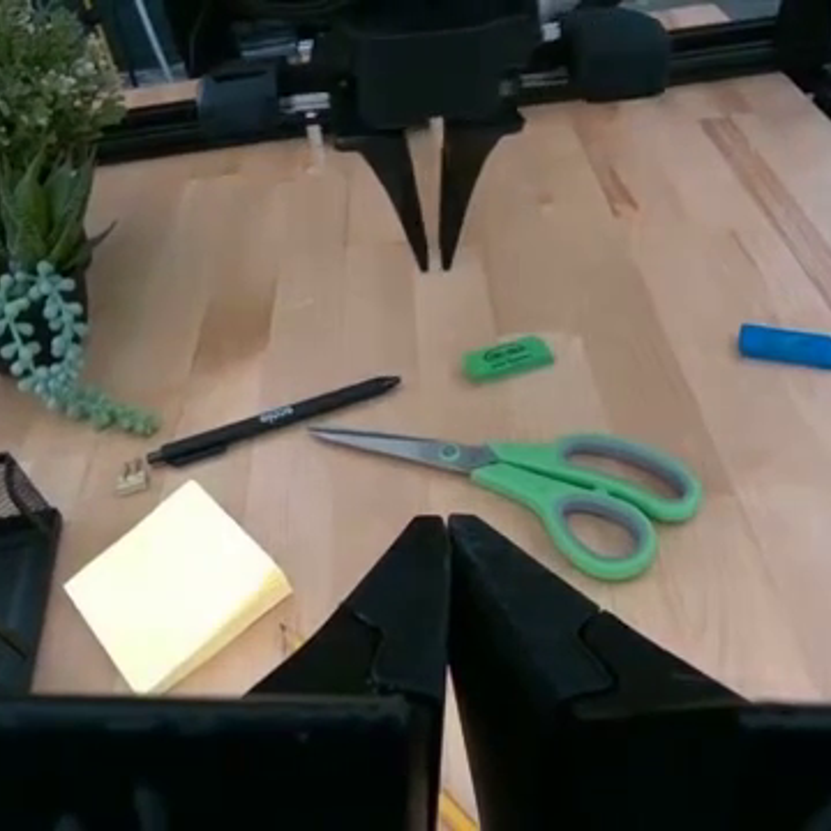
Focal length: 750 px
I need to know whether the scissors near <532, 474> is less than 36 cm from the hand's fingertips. yes
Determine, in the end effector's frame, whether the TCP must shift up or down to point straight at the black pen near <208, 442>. down
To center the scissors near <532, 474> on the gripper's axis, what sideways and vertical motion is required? right by 6.3 cm, down by 9.0 cm
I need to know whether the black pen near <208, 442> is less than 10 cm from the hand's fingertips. no
